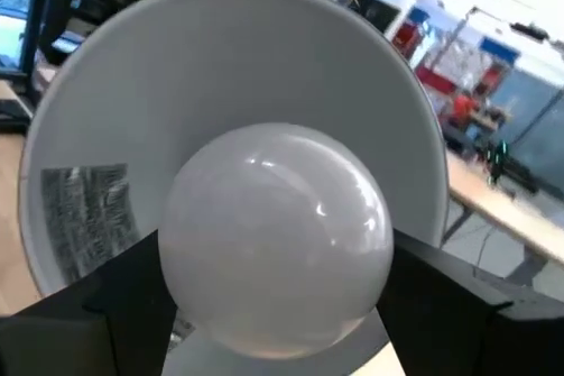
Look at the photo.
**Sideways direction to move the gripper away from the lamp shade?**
right

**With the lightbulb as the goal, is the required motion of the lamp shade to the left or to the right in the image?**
right

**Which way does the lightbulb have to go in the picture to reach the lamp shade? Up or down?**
up

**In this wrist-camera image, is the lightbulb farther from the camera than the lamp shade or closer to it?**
closer

